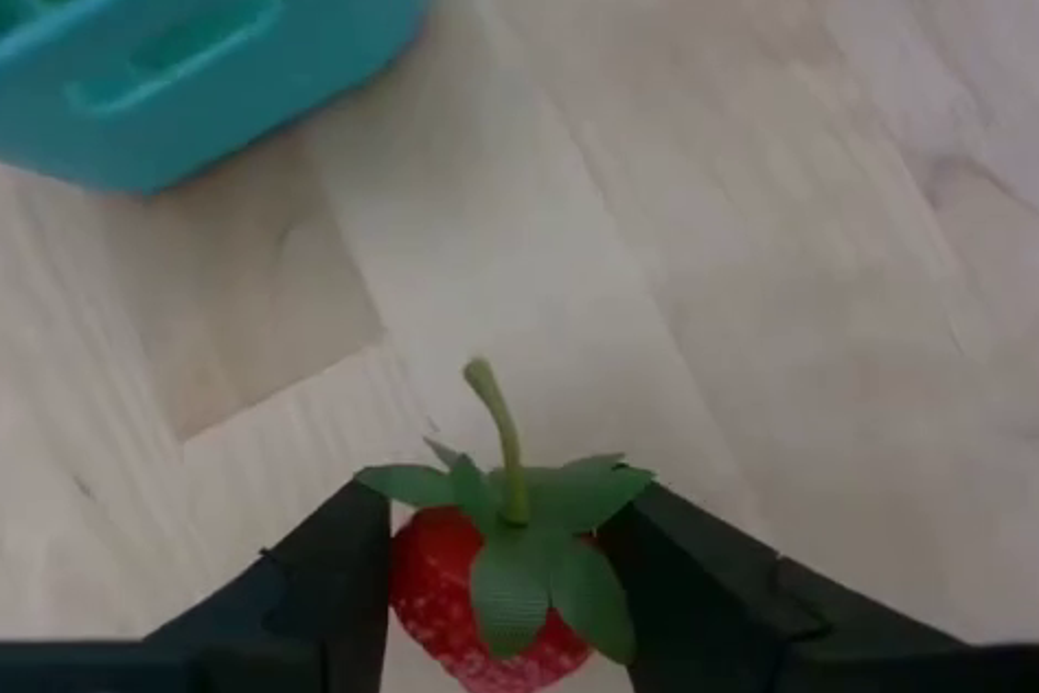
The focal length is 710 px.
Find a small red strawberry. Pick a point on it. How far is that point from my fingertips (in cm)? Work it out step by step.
Where the fingertips would meet: pixel (496, 496), depth ≈ 10.9 cm
Small red strawberry: pixel (507, 599), depth ≈ 9.1 cm
Forward = object depth - fingertip depth = 9.1 - 10.9 = -1.8 cm
Right of the fingertips ≈ 0.0 cm
Down from the fingertips ≈ 1.0 cm
Straight-line distance = sqrt(forward^2 + right^2 + down^2) = sqrt((-1.8)^2 + 0.0^2 + 1.0^2) = 2.1 cm
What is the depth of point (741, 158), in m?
0.126
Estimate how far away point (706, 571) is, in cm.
7.0
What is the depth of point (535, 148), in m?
0.133
